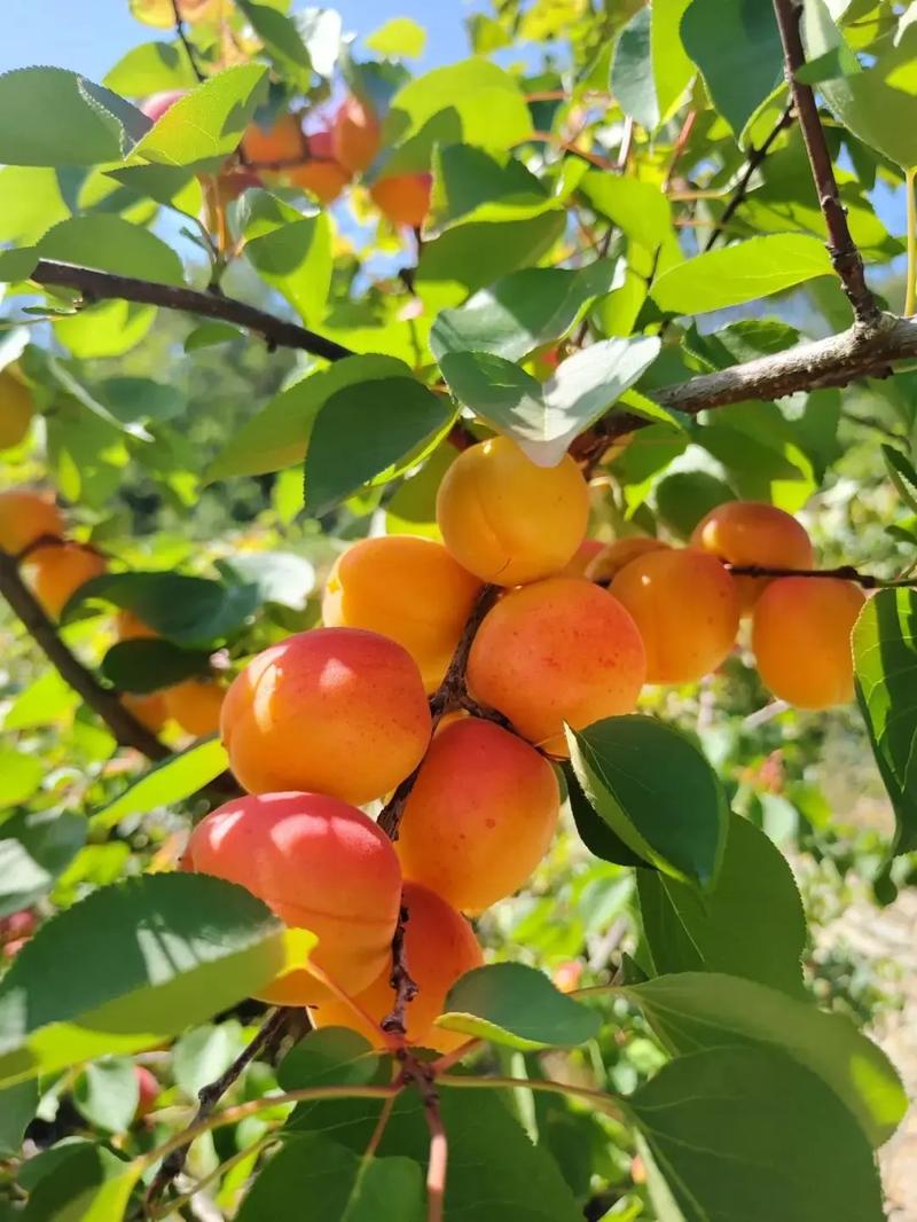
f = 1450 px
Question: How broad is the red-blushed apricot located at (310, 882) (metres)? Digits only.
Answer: 0.047

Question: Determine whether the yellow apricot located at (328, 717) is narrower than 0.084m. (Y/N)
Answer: Y

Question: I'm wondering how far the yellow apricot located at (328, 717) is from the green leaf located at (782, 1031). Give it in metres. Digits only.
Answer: 0.122

